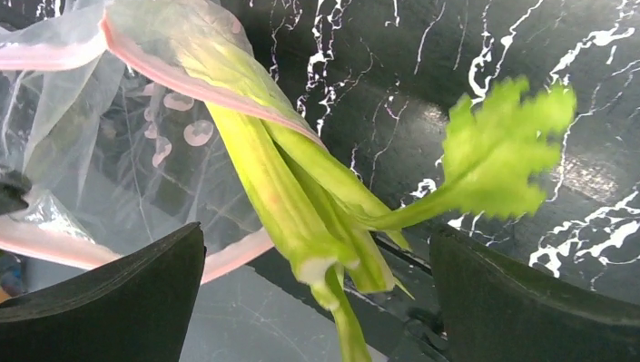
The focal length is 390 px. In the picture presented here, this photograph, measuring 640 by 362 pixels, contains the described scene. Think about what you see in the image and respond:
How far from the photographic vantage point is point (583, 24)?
25.2cm

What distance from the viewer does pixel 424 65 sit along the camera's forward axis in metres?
0.30

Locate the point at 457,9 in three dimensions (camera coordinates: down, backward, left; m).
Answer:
(-0.123, -0.280, -0.099)

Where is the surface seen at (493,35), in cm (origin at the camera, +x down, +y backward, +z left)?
(-10.3, -27.6, -12.3)

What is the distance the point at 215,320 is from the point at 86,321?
501 mm

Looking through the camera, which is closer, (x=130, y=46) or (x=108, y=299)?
(x=108, y=299)

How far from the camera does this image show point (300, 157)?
0.592ft

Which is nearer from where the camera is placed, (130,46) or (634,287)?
(130,46)

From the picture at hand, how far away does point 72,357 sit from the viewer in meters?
0.07

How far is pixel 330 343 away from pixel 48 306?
42.0 cm

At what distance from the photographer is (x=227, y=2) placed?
14.11 inches

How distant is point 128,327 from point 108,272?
1.4 cm

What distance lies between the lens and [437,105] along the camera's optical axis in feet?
1.02

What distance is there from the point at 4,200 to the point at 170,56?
3.29 inches

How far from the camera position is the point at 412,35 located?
0.30 m

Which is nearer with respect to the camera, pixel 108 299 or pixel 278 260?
pixel 108 299

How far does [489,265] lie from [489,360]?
2.3 centimetres

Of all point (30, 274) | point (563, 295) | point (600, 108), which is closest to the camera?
point (563, 295)

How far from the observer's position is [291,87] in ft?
1.19

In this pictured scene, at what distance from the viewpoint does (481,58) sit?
0.28 metres

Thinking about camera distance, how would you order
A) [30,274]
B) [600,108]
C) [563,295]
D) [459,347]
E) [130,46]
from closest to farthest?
[563,295] < [459,347] < [130,46] < [600,108] < [30,274]

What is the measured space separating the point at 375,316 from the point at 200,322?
275 mm

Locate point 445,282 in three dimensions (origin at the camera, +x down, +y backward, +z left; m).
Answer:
(0.034, -0.130, -0.041)
